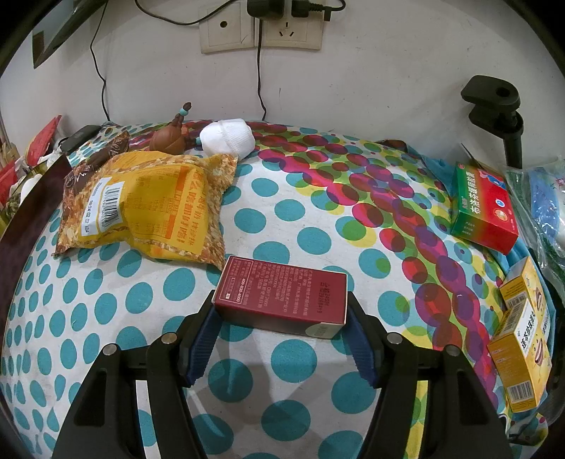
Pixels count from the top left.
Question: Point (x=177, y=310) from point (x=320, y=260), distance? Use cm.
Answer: Best guess: 9.9 centimetres.

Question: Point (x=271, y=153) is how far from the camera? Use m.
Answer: About 0.228 metres.

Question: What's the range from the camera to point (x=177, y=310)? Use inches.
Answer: Close to 4.7 inches.

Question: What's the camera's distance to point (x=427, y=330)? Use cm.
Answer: The depth is 11.0 centimetres.

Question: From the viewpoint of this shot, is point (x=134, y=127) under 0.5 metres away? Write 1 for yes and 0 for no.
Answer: 1

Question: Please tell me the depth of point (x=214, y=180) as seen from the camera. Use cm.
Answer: Looks like 15.7 centimetres.

